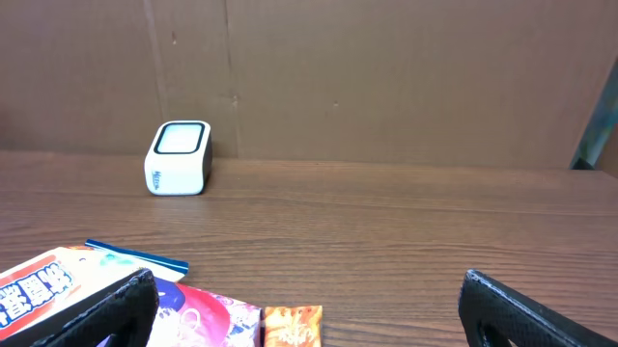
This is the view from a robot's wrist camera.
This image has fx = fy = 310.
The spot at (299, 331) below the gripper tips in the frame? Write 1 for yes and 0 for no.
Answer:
1.
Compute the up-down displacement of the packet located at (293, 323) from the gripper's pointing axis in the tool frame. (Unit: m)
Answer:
0.15 meters down relative to the gripper axis.
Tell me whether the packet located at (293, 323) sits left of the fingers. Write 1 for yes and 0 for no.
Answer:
1
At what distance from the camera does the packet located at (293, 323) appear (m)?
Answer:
0.26 meters, roughly.
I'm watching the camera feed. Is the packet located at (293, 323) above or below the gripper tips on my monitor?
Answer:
The packet located at (293, 323) appears below the gripper tips in the frame.
